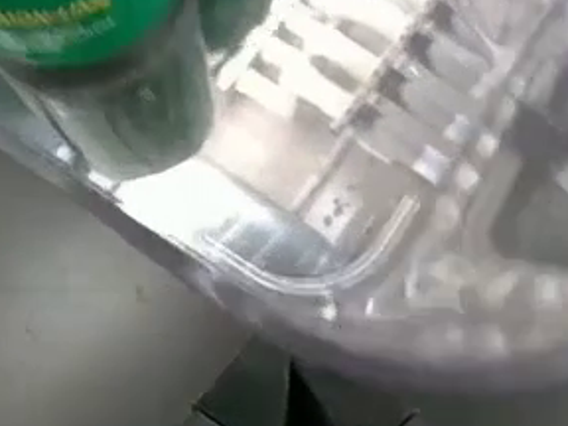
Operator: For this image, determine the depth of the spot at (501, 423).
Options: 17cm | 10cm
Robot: 17cm
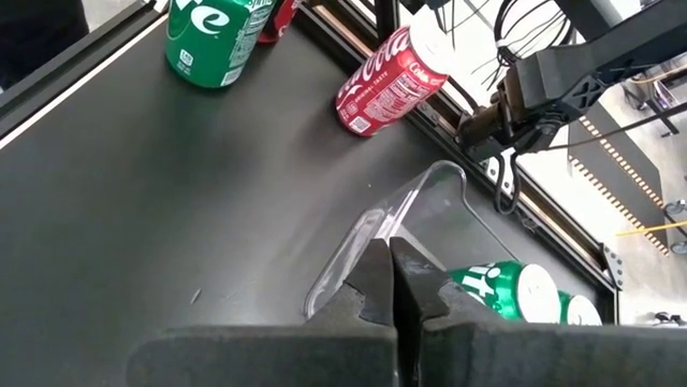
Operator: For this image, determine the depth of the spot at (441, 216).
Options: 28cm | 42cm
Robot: 42cm
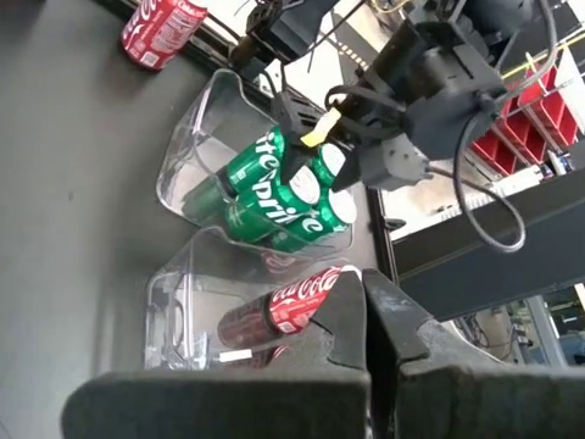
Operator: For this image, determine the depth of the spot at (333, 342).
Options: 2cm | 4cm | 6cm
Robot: 6cm
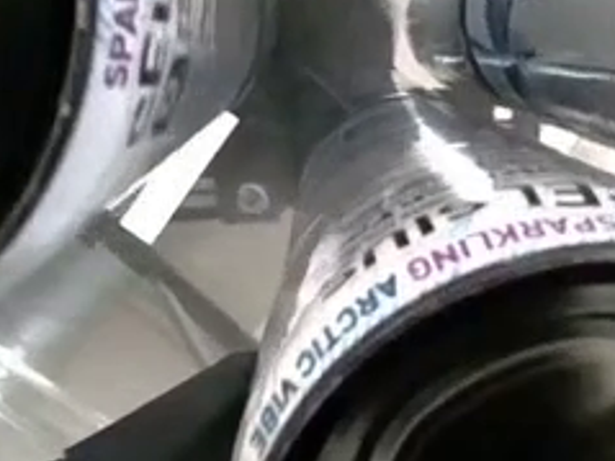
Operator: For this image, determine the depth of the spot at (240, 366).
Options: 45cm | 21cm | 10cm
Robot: 10cm
